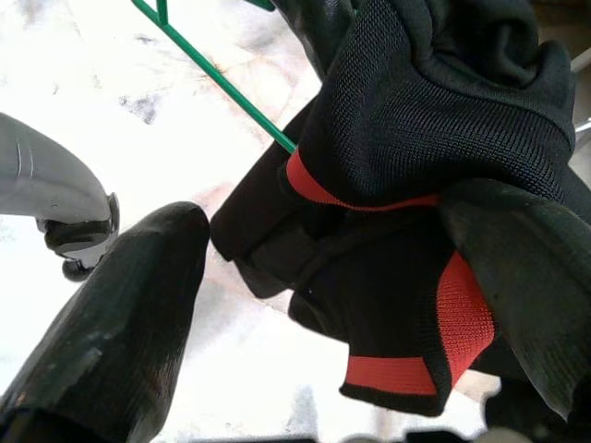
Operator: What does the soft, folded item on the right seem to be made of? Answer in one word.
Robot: Fabric
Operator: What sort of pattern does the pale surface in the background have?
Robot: It is mostly white with faint, blotchy grey and pinkish-brown marbling.
Operator: What distance is the bunched cloth @ <434, 138> from the camera at (mm)? No need to be exact. Digits only.
Robot: 89
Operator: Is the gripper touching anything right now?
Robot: Yes, one of its dark fingers is against a bunched black item with red trim.
